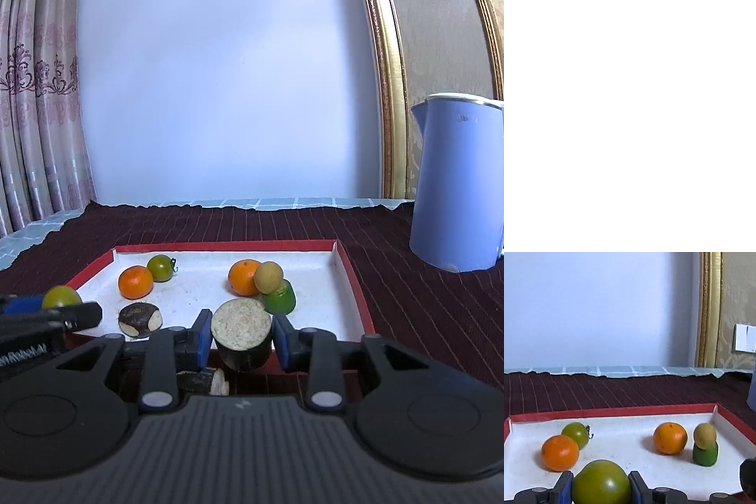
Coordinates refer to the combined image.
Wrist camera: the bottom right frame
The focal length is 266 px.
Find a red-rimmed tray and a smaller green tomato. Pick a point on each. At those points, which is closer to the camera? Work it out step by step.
Red-rimmed tray: pixel (610, 412), depth ≈ 36.7 cm
Smaller green tomato: pixel (575, 435), depth ≈ 32.0 cm
Comparison: 32.0 < 36.7
Answer: smaller green tomato
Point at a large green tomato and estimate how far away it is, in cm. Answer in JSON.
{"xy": [601, 488], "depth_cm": 12.8}
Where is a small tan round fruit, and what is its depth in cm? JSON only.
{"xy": [704, 435], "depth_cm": 27.8}
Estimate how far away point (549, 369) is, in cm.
68.5
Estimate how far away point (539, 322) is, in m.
0.904
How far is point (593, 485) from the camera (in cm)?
12.9
